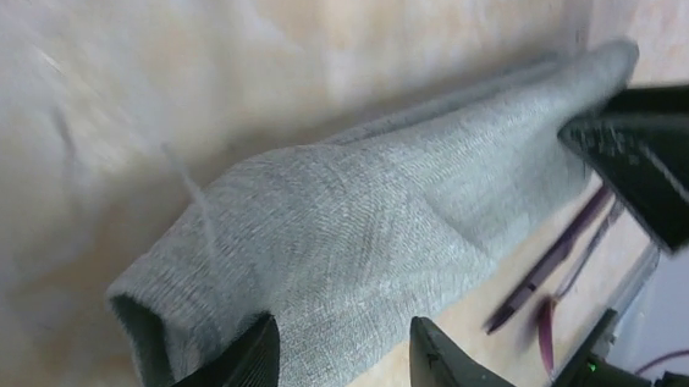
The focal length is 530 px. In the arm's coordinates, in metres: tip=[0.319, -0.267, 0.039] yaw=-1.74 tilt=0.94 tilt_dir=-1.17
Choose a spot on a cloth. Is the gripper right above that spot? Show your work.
Cloth: at (347, 231)
Going straight down, the gripper lands at: (316, 318)
Offset right in the image ≈ 0.008 m
Offset up in the image ≈ 0.027 m
Image right, in the arm's axes = (cos(yaw), sin(yaw)) = (cos(-1.74), sin(-1.74)) = (-0.168, -0.986)
Image up, in the arm's axes = (-sin(yaw), cos(yaw)) = (0.986, -0.168)
Move = offset right × image right + offset up × image up = 0.008 × (-0.168, -0.986) + 0.027 × (0.986, -0.168) = (0.025, -0.012) m
New position = tip + move = (0.319, -0.267) + (0.025, -0.012) = (0.344, -0.279) m
Distance to move = √(0.025² + (-0.012)²) = 0.028 m
Lined up (within 0.02 m)? 0.028 ≥ 0.02, so no
